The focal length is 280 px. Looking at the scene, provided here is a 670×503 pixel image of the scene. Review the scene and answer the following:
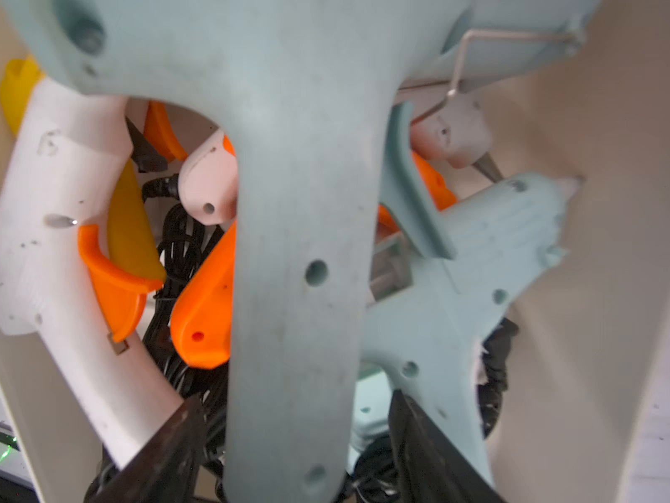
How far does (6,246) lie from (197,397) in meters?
0.080

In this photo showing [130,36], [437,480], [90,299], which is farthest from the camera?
[90,299]

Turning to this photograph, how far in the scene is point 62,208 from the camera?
0.268 ft

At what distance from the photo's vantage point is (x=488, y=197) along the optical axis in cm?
10.8

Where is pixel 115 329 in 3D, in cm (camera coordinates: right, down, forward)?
(-8.2, 2.7, 9.6)

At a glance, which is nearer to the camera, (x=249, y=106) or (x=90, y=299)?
(x=249, y=106)

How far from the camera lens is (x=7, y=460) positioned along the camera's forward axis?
199 millimetres

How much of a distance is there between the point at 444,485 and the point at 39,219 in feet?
0.445

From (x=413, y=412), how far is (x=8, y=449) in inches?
13.00

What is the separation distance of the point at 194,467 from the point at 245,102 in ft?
0.316

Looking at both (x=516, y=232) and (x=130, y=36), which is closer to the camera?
(x=130, y=36)

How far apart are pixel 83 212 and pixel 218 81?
0.074m

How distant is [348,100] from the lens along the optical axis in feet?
0.188

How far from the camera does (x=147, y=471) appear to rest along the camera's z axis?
6.0 centimetres

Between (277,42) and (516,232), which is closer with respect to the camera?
(277,42)

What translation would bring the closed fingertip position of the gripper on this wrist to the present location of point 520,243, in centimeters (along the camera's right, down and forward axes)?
(7.6, -5.3, 1.3)

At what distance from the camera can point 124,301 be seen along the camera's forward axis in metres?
0.095

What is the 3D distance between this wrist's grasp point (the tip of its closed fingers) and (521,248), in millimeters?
93

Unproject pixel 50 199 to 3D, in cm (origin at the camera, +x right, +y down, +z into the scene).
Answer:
(-9.2, -1.6, 8.0)

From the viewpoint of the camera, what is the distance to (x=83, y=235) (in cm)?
8.7

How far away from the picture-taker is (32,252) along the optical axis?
0.270 feet

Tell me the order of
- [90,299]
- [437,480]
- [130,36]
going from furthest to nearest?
[90,299], [437,480], [130,36]

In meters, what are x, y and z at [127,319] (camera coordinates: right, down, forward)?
(-0.077, 0.023, 0.095)

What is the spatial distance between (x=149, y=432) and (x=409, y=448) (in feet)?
0.293

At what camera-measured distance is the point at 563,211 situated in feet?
0.366

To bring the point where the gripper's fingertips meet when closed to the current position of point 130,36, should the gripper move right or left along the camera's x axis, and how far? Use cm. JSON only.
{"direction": "left", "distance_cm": 2.5}
